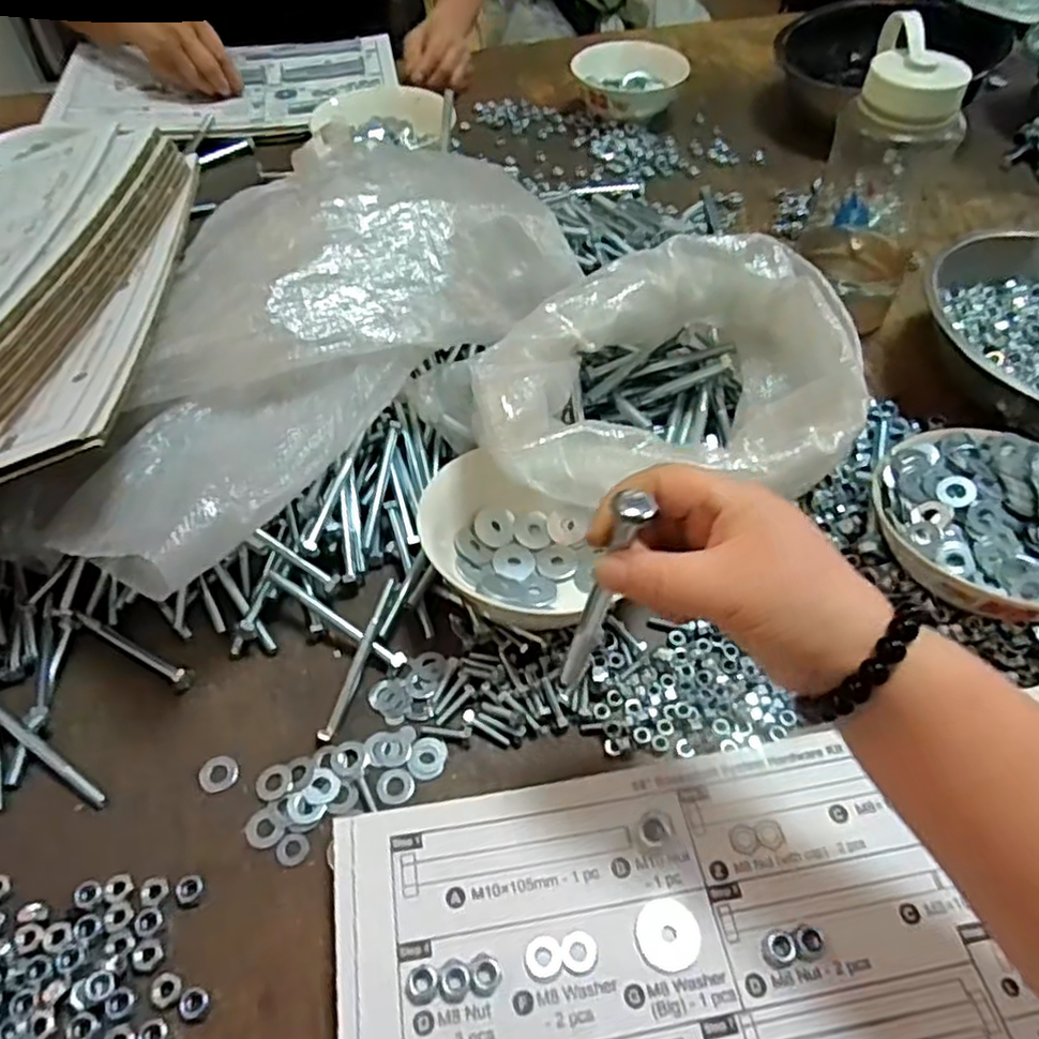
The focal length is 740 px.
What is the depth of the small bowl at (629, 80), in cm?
87.4
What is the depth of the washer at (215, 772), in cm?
40.0
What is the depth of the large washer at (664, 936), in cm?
33.6
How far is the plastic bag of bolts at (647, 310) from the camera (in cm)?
48.0
